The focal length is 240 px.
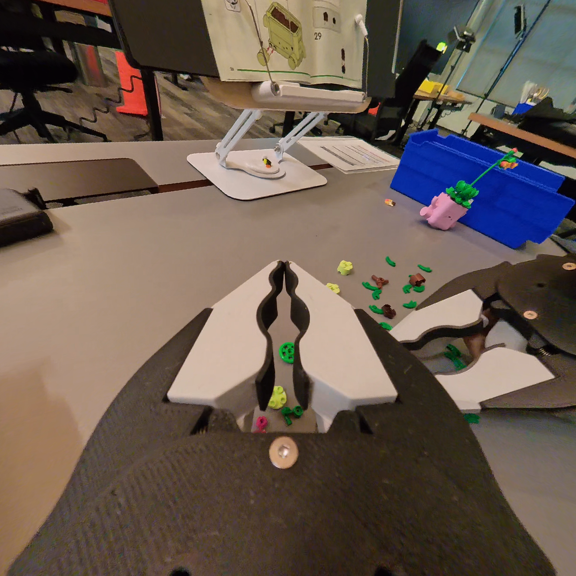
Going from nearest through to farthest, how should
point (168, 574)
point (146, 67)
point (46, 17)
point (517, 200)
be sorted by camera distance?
point (168, 574)
point (146, 67)
point (517, 200)
point (46, 17)

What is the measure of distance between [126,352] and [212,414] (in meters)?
0.155

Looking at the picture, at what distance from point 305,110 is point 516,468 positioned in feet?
1.407

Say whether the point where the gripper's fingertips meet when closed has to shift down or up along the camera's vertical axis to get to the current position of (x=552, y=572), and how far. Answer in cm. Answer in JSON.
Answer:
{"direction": "down", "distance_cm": 6.2}

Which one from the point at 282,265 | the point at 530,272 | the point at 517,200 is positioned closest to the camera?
the point at 282,265

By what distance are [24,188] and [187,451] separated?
15.30 inches

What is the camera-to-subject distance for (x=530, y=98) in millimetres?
1805

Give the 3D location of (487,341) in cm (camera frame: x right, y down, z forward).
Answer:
(15.0, 4.0, 18.2)

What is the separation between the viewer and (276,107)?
292 millimetres

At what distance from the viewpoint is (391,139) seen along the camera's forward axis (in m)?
2.309

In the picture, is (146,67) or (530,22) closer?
(146,67)

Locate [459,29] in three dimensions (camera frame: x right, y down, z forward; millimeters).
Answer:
(1961, -2965, 2769)

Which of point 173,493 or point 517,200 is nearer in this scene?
point 173,493

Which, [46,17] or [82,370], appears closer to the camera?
[82,370]

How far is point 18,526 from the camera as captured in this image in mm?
114

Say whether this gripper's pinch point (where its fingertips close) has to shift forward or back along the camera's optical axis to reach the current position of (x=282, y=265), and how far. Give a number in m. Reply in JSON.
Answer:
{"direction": "back", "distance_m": 0.022}

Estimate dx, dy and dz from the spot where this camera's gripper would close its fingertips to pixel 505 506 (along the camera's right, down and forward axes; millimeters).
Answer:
(42, 56, -106)

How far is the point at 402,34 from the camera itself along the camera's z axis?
423.5cm

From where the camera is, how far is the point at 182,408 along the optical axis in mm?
62

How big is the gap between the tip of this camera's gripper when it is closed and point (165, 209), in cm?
23.4

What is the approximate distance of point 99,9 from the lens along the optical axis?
0.973 metres

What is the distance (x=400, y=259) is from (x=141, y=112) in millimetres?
2952

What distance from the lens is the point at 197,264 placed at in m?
0.254

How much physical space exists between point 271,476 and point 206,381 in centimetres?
3.1

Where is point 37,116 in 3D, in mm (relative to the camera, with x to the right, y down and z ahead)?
(-1471, -1007, 1417)

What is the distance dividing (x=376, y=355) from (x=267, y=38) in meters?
0.329

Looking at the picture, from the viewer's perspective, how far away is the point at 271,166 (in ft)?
1.453
